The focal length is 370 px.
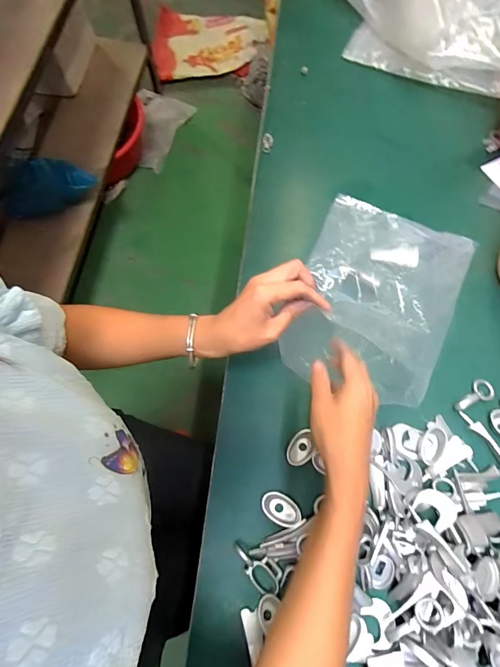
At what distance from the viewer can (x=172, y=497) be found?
1.923ft

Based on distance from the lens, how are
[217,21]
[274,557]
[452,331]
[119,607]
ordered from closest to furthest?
[119,607]
[274,557]
[452,331]
[217,21]

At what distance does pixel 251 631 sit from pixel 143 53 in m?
1.791

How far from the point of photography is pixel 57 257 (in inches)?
45.92

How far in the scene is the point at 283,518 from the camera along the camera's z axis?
416 mm

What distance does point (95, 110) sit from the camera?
126.7cm

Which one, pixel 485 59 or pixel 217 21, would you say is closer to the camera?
pixel 485 59

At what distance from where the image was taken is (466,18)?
60.6cm

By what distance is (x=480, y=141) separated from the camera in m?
0.601

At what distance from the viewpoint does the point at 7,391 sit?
0.249 m

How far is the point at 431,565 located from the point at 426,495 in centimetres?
6.9

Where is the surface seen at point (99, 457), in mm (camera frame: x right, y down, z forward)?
(-113, 93, 278)

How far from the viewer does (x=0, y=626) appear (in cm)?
18.5

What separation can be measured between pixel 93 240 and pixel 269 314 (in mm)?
1248

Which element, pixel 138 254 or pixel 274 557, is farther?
pixel 138 254

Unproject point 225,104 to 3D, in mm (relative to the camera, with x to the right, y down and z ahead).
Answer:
(-107, -986, 1606)

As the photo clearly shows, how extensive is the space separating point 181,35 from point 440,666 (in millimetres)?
2187

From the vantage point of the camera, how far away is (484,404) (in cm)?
46.2

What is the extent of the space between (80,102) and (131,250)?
1.724ft

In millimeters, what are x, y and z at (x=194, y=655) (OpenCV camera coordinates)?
(-56, 322, 367)

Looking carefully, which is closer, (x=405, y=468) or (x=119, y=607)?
(x=119, y=607)

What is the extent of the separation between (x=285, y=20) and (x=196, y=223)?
0.791 metres

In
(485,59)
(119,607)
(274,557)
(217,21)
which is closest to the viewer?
(119,607)
